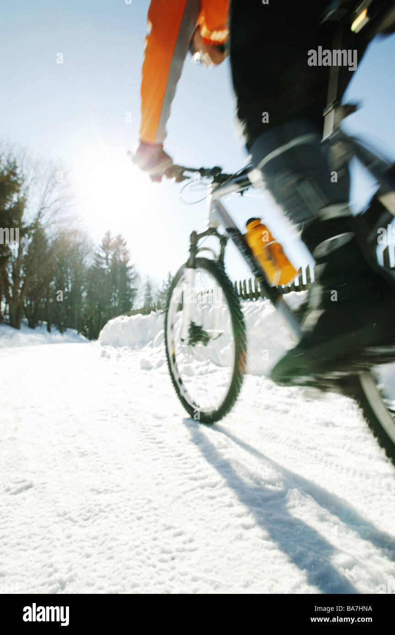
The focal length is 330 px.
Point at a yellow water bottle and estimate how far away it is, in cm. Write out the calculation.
Location: (269, 253)
Edge pixels: (248, 219), (287, 284)
Size in pixels = √((287 − 248)² + (284 − 219)²) = 76 px
True size ≈ 19.2 cm
Depth = focal length × true size / size in pixels = 330 × 19.2 / 76 = 83.4 cm
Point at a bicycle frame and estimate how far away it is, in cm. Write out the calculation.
Location: (239, 244)
Edge pixels: (211, 184), (296, 336)
Size in pixels = √((296 − 211)² + (336 − 184)²) = 174 px
True size ≈ 54.0 cm
Depth = focal length × true size / size in pixels = 330 × 54.0 / 174 = 102.4 cm
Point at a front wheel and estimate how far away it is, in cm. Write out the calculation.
Location: (205, 340)
Edge pixels: (200, 258), (210, 423)
Size in pixels = √((210 − 200)² + (423 − 258)²) = 165 px
True size ≈ 68.0 cm
Depth = focal length × true size / size in pixels = 330 × 68.0 / 165 = 136.0 cm
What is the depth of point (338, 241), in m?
0.609
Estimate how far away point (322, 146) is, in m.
0.656
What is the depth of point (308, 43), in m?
0.643
